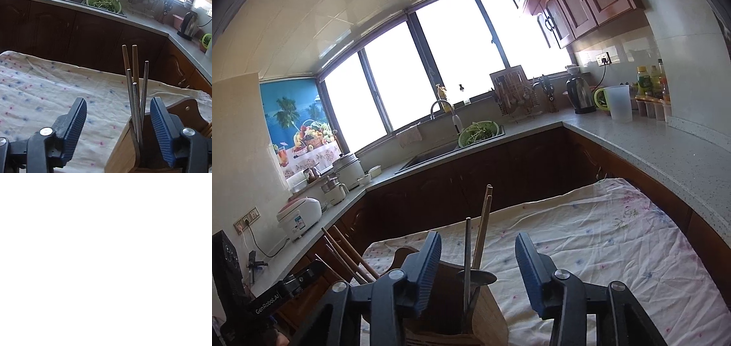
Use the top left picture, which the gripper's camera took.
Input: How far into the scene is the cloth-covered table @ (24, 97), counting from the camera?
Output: 347 millimeters
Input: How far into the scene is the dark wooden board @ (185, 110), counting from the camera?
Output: 203 millimeters
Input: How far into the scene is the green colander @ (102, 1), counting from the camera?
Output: 1223 millimeters
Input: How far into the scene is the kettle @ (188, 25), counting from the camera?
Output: 1154 millimeters
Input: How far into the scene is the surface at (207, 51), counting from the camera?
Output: 903 millimeters
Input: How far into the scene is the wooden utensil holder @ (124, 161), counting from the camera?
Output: 192 millimeters
